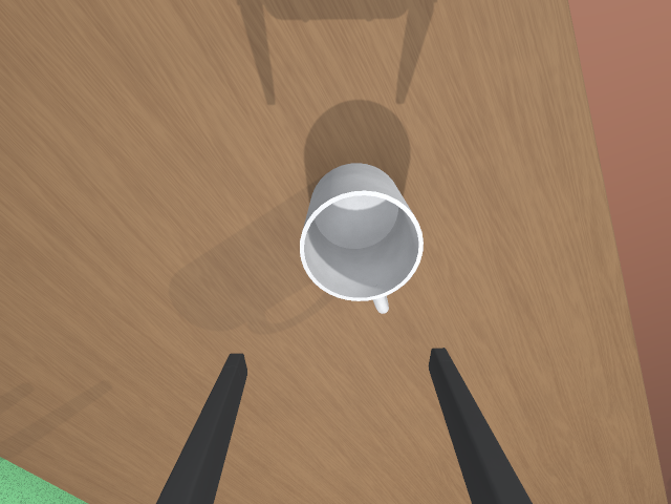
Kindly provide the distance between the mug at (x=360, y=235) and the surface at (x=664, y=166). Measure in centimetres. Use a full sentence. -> Going straight from the mug at (x=360, y=235) to the surface at (x=664, y=166) covers 157.4 cm.
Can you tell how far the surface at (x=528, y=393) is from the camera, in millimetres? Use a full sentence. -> The surface at (x=528, y=393) appears at a camera distance of 396 mm.
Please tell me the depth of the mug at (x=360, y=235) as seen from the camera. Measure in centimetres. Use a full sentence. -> Measured from the camera, the mug at (x=360, y=235) is 29.1 cm away.
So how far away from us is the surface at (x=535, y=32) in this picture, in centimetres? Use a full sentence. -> From the viewpoint of this photo, the surface at (x=535, y=32) is 22.0 cm away.
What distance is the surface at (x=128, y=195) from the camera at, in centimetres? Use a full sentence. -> Looking through the camera, the surface at (x=128, y=195) is about 28.0 cm away.
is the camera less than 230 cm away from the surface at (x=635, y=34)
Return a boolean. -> True
